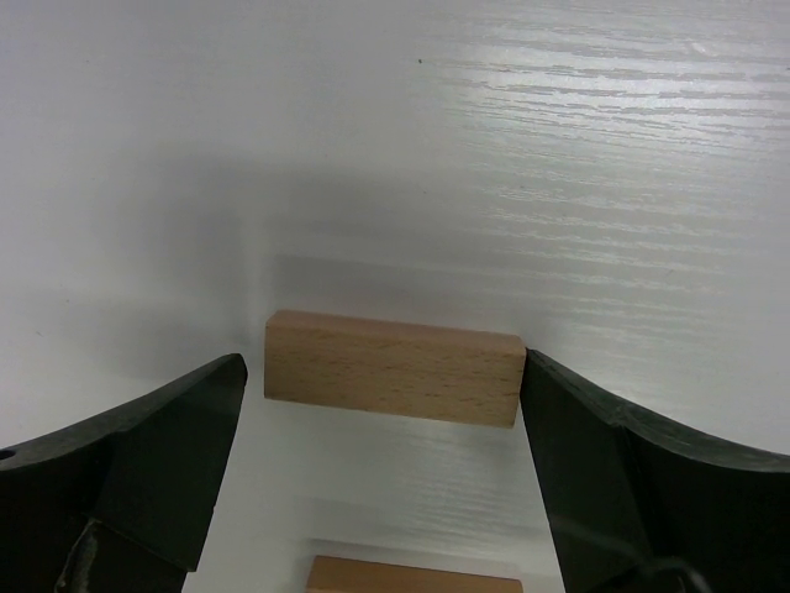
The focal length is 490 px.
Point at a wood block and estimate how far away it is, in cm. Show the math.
Position in the image: (440, 373)
Endpoints: (266, 354), (520, 382)
Span in pixels = sqrt((520 - 266)**2 + (382 - 354)**2) = 256 px
Physical span ~ 7.4 cm
Distance from the camera = focal length * physical span / span in pixels = 490 * 7.4 / 256 = 14.2 cm
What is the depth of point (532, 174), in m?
0.137
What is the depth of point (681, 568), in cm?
6.7
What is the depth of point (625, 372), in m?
0.150
